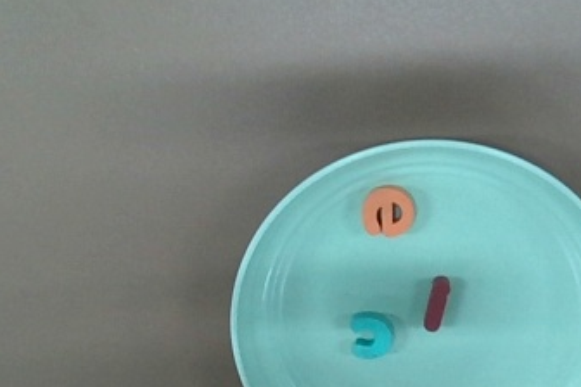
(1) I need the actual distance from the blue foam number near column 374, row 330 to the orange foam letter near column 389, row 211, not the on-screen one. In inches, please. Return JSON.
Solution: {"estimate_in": 2.5}
